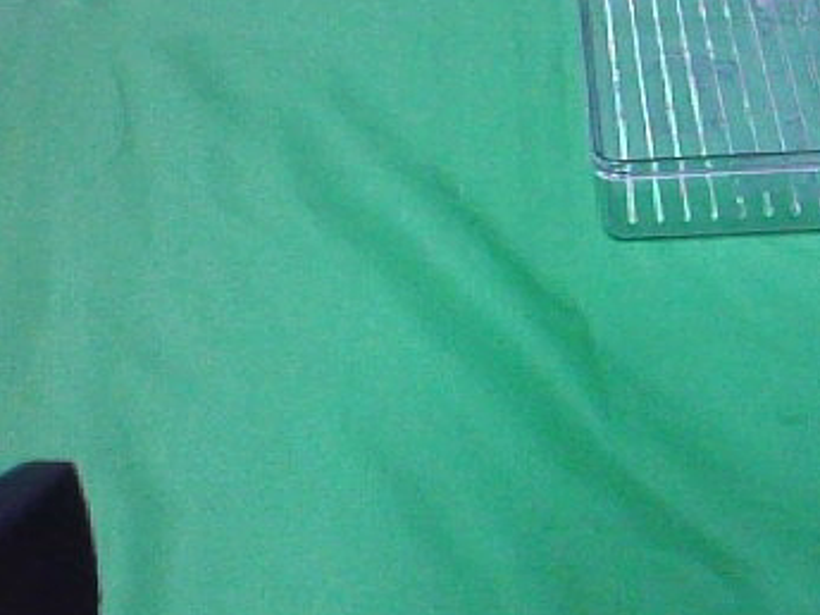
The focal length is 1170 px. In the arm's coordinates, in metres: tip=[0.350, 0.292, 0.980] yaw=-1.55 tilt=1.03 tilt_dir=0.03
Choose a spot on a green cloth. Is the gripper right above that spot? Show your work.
Green cloth: pixel (525, 530)
Going straight down, the gripper lands: below the image
Gap right in the image ≈ -0.011 m
Gap up in the image ≈ 0.110 m
Image right, in the arm's axes = (cos(yaw), sin(yaw)) = (cos(-1.55), sin(-1.55)) = (0.021, -1.000)
Image up, in the arm's axes = (-sin(yaw), cos(yaw)) = (1.000, 0.021)
Move = gap right × image right + gap up × image up = -0.011 × (0.021, -1.000) + 0.110 × (1.000, 0.021) = (0.110, 0.013) m
New position = tip + move = (0.350, 0.292) + (0.110, 0.013) = (0.460, 0.305) m
Distance to move = √(0.110² + 0.013²) = 0.111 m
Lined up (within 0.02 m)? 0.111 ≥ 0.02, so no
